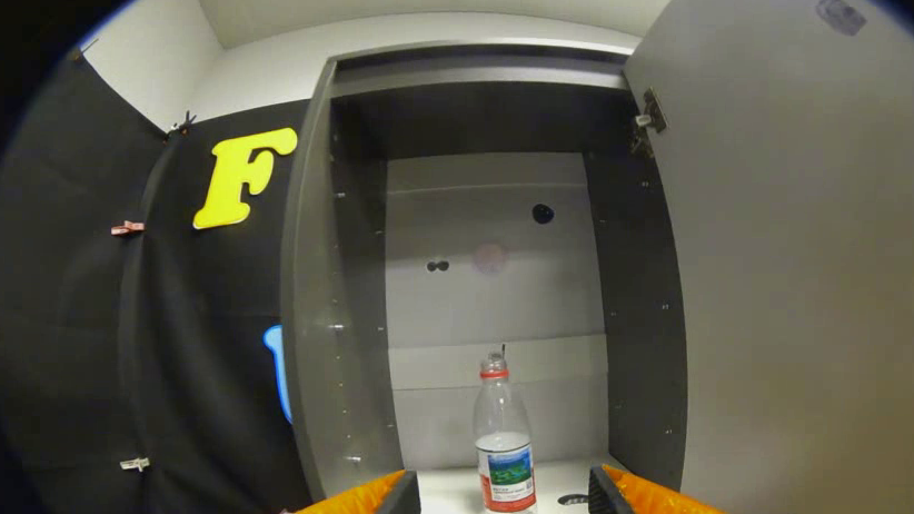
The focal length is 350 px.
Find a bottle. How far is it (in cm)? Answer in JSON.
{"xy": [499, 415], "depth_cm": 35.2}
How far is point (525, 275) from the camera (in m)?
0.56
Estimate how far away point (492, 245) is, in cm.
56.4
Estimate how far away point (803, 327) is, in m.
0.15
